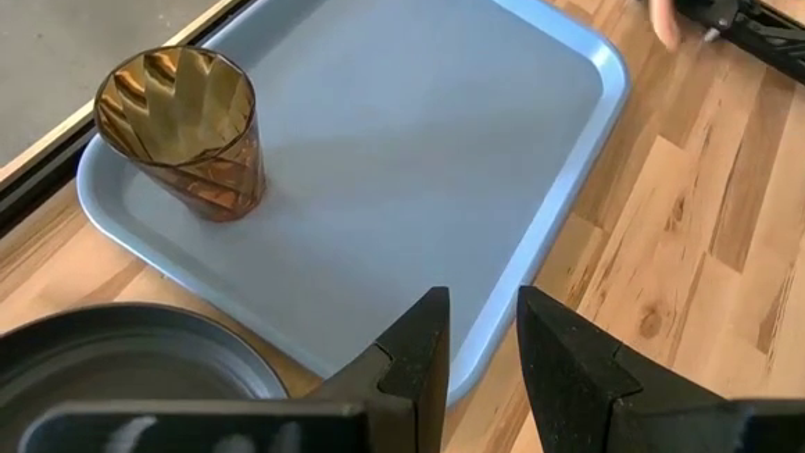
Q: The amber patterned cup: nearer than 30 inches to the end effector's fingertips?
[1] Yes
[2] No
A: 1
Q: How deep is the tray at pixel (442, 93) relative to the fingertips, in the gripper's pointing direction?
[1] 15 inches
[2] 23 inches
[3] 34 inches
[4] 52 inches
A: 1
Q: The tray at pixel (442, 93): left or right of the hand?
[1] right
[2] left
A: 2
